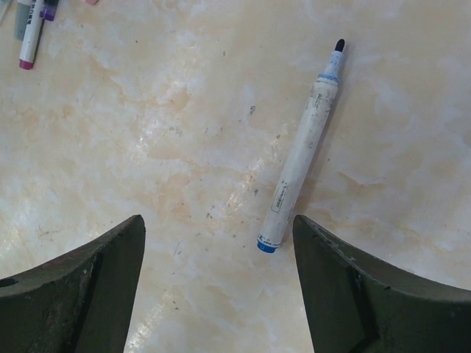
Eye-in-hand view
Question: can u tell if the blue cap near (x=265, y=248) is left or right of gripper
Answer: Right.

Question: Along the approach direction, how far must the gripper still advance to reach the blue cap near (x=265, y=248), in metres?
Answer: Approximately 0.020 metres.

